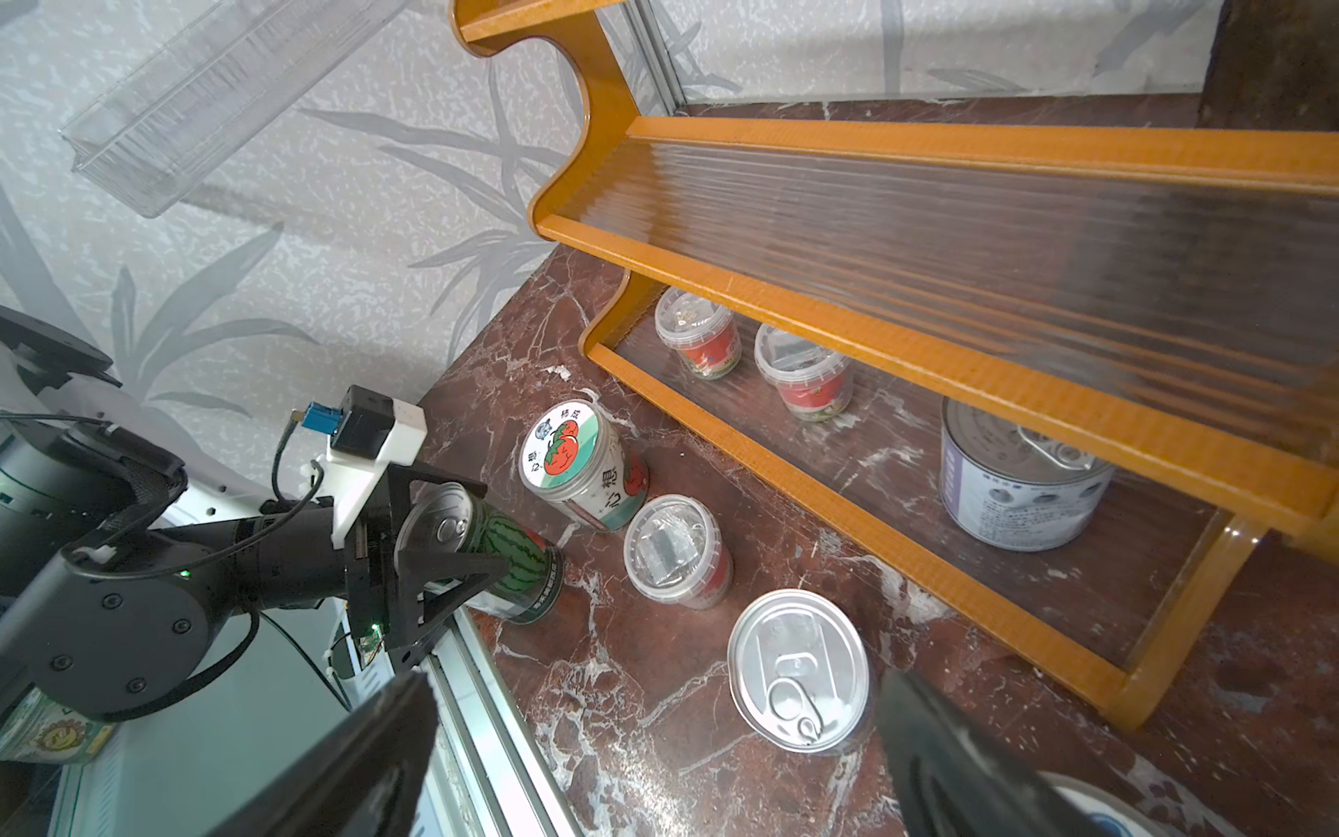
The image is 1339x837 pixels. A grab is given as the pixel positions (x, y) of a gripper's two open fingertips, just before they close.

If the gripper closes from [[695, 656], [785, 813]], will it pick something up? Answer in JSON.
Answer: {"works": false, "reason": "slips"}

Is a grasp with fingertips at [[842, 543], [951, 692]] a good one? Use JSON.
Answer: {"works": false, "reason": "misses"}

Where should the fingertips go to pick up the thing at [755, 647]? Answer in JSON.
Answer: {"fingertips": [[766, 751], [843, 603]]}

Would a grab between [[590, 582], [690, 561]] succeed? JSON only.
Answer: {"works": false, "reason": "finger_hits_object"}

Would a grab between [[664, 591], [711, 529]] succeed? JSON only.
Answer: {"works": false, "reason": "too_narrow"}

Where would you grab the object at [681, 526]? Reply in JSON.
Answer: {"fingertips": [[649, 614], [723, 507]]}

